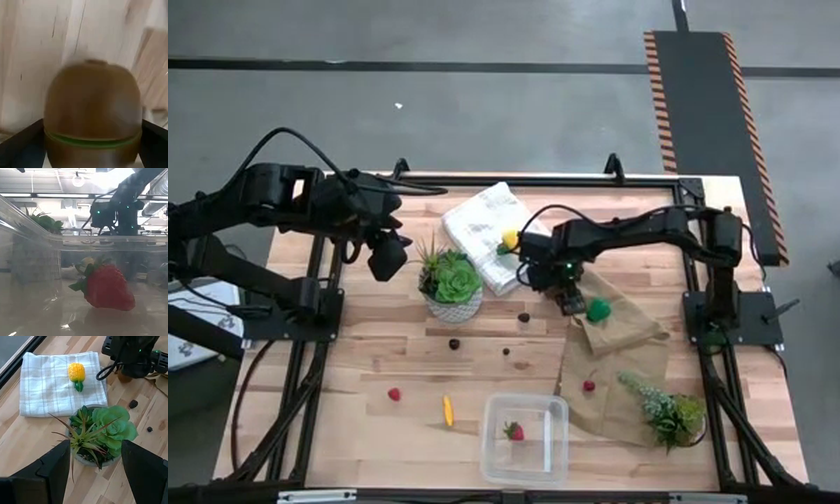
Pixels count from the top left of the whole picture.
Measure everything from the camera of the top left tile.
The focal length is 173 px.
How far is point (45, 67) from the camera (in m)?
0.109
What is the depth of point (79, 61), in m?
0.107
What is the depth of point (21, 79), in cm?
11.2
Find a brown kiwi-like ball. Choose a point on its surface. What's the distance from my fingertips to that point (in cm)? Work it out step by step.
Where the fingertips would meet: at (93, 124), depth: about 10.9 cm
Brown kiwi-like ball: at (92, 106), depth: about 7.3 cm
Ahead = object depth - fingertip depth = 7.3 - 10.9 = -3.6 cm
Right of the fingertips: about -0.4 cm
Down from the fingertips: about -1.4 cm
Straight-line distance = sqrt(ahead^2 + right^2 + down^2) = sqrt((-3.6)^2 + (-0.4)^2 + (-1.4)^2) = 3.9 cm
